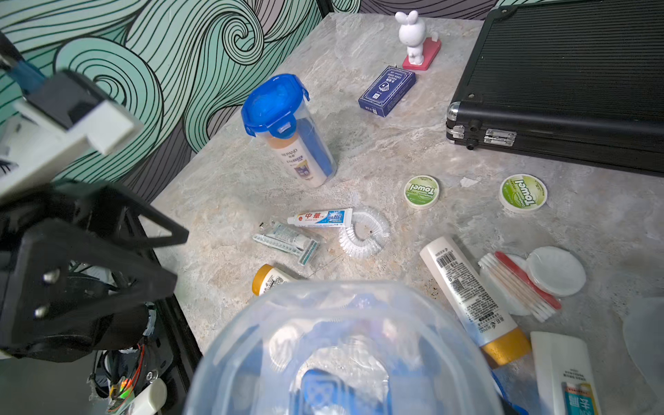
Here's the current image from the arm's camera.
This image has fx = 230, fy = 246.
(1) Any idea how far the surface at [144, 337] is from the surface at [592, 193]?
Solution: 632 millimeters
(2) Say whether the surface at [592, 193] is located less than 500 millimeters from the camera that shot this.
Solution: Yep
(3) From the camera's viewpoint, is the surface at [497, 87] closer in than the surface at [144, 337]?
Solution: Yep
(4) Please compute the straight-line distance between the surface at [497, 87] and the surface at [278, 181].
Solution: 354 millimeters
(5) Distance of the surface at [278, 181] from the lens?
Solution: 434 millimeters
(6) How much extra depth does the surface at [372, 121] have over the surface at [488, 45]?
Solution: 91 millimeters
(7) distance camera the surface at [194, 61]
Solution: 541 millimeters
